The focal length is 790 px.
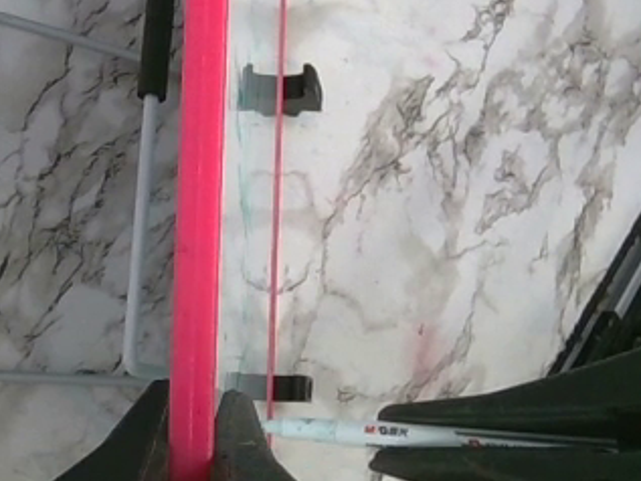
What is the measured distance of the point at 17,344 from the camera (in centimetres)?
32.0

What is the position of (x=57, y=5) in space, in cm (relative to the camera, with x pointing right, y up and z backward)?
(-11.7, 10.5, -35.0)

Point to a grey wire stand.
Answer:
(57, 203)

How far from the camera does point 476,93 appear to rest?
0.531m

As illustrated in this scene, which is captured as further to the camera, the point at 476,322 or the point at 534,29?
the point at 534,29

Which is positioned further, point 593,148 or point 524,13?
point 593,148

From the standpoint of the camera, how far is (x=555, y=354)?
1.840 feet

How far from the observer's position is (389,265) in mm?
467

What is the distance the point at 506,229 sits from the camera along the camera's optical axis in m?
0.538

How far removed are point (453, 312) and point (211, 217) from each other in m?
0.401

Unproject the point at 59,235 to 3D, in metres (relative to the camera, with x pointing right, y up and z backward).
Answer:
(-0.114, 0.002, -0.338)

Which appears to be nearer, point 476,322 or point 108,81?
point 108,81

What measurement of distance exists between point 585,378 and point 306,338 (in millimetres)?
189

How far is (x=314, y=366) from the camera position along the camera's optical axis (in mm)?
424

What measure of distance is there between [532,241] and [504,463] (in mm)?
319

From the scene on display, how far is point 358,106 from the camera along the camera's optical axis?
0.463 metres

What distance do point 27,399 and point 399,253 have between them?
235 millimetres

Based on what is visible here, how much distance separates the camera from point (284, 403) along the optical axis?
1.328ft
